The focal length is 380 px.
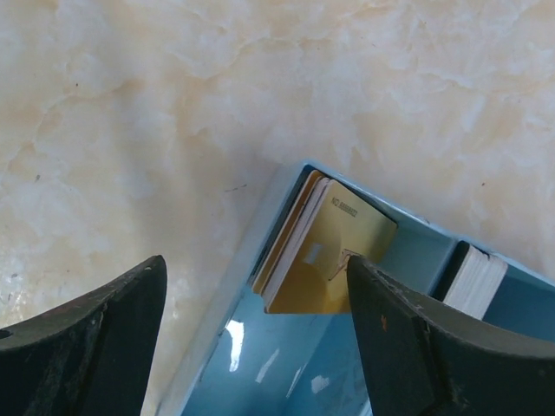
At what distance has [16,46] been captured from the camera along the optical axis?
0.184m

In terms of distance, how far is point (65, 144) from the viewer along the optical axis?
0.635 ft

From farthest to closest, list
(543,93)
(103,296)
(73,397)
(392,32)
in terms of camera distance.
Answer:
(543,93) → (392,32) → (103,296) → (73,397)

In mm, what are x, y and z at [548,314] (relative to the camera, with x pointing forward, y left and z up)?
(175, -125, -49)

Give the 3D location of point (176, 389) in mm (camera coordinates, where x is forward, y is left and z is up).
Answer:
(217, 60, -107)

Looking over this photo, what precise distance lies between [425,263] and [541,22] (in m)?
0.189

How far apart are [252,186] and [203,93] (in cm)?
5.8

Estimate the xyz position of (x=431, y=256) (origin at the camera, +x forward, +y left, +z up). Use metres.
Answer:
(0.153, -0.062, -0.020)

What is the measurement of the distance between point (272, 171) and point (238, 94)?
4.6cm

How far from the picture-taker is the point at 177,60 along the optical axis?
19.9 cm

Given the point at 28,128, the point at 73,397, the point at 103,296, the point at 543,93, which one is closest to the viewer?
the point at 73,397

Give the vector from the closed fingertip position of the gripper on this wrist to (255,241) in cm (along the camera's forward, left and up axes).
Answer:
(7.0, 0.5, 0.2)

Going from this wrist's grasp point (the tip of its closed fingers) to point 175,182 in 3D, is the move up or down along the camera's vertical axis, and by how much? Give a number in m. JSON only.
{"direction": "up", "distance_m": 0.036}

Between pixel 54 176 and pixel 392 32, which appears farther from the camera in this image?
pixel 392 32

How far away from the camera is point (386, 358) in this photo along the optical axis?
103 mm

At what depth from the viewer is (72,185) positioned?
197 millimetres

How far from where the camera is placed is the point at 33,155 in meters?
0.191

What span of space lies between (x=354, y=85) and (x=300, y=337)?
15.3 cm

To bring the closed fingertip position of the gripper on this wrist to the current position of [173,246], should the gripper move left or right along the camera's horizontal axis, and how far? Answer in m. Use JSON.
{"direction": "left", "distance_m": 0.050}

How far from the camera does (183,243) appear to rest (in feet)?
0.693

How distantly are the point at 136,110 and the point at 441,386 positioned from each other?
0.187 m

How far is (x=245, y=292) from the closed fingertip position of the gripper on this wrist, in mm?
76

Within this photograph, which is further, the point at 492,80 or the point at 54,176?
the point at 492,80

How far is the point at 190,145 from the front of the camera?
0.674 feet

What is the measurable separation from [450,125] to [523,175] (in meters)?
0.062

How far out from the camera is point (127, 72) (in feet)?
0.640
